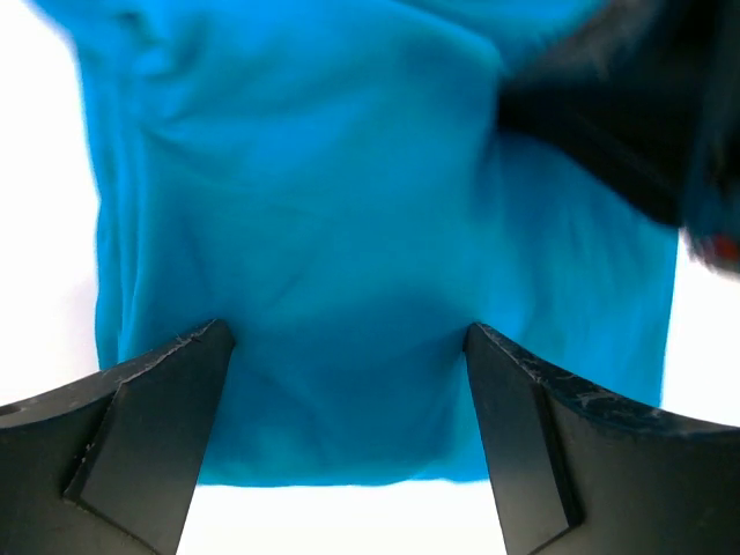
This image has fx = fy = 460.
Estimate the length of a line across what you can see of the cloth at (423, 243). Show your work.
Real span ≈ 22.0 cm
Endpoints: (97, 243), (676, 243)
Apparent span = 676 - 97 = 579 px
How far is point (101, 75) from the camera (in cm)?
13.3
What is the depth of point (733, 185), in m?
0.095
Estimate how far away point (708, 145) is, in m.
0.093
